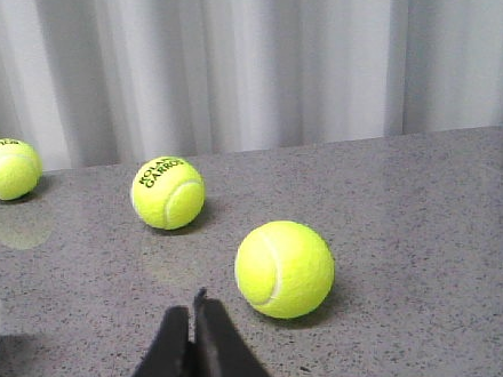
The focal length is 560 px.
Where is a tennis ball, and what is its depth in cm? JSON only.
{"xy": [284, 262], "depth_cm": 36.3}
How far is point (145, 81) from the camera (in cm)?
65.9
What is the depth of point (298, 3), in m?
0.64
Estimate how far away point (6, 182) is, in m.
0.60
